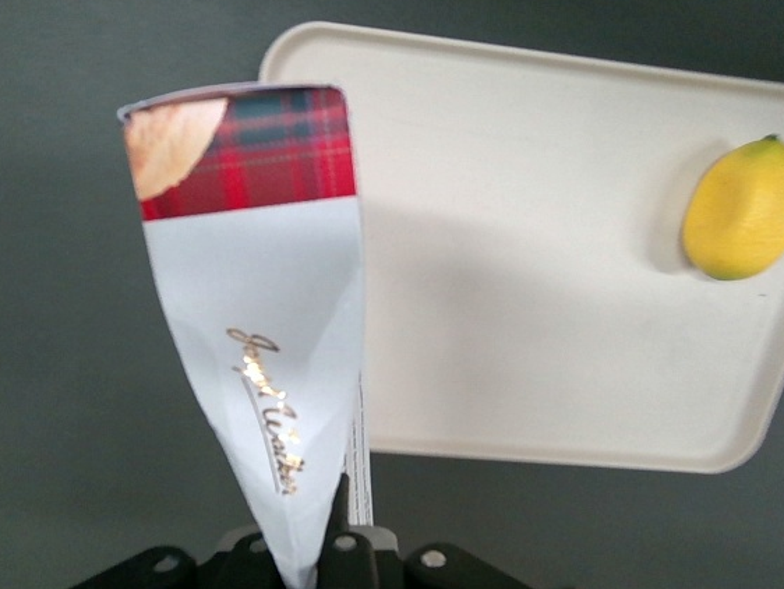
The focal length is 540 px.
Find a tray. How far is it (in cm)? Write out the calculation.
Pixel: (544, 327)
Edge pixels: (511, 460), (537, 52)
Apparent size = √((537 − 511)² + (460 − 52)²) = 409 px
Actual size ≈ 26.9 cm
Depth = focal length × actual size / apparent size = 540 × 26.9 / 409 = 35.5 cm
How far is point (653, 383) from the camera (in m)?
0.38
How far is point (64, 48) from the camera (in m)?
0.30
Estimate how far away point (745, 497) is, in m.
0.41
